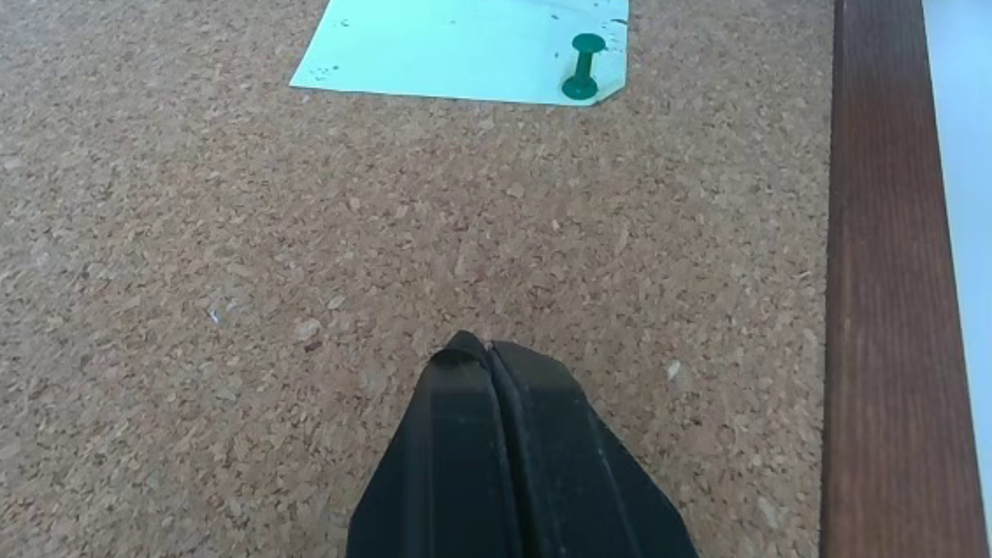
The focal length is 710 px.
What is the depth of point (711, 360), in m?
0.109
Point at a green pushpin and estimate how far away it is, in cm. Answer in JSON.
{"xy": [580, 88], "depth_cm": 15.5}
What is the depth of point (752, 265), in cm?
12.1
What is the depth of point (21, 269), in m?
0.132
